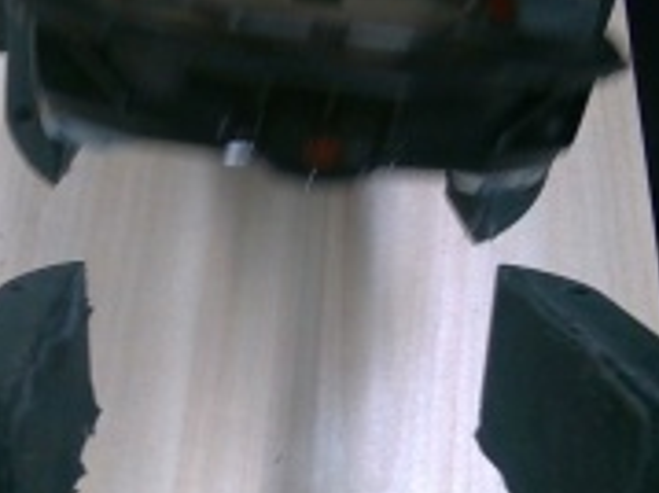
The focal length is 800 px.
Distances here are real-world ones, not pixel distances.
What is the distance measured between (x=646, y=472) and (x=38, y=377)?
0.057 m

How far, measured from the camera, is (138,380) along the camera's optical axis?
0.548ft

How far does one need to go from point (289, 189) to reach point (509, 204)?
0.248 feet

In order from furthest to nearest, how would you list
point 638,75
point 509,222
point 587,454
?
point 638,75 → point 509,222 → point 587,454

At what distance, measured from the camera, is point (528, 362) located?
91mm

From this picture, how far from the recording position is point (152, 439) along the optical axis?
0.162 meters

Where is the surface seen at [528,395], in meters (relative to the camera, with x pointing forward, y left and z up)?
(0.091, -0.022, -0.017)

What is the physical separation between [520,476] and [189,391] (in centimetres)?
9.1

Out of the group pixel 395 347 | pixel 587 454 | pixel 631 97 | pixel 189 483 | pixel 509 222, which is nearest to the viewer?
pixel 587 454

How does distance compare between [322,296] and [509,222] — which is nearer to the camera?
[509,222]

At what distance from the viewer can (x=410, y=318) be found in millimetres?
184

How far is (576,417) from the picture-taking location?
0.083 meters

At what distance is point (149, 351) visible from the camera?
170 millimetres

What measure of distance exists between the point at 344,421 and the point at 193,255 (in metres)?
0.051

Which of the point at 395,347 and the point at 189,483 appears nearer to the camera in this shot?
the point at 189,483

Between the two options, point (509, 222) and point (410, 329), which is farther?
point (410, 329)

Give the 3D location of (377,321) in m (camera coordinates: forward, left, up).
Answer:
(0.182, -0.010, -0.017)

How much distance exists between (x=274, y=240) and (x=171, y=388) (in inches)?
1.67

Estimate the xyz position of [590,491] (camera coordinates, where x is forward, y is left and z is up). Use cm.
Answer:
(8.0, -2.5, -2.4)

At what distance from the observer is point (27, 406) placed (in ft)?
0.238

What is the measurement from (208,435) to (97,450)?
0.076 feet

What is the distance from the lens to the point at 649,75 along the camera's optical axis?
311 millimetres

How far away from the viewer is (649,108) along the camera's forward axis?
0.998 ft
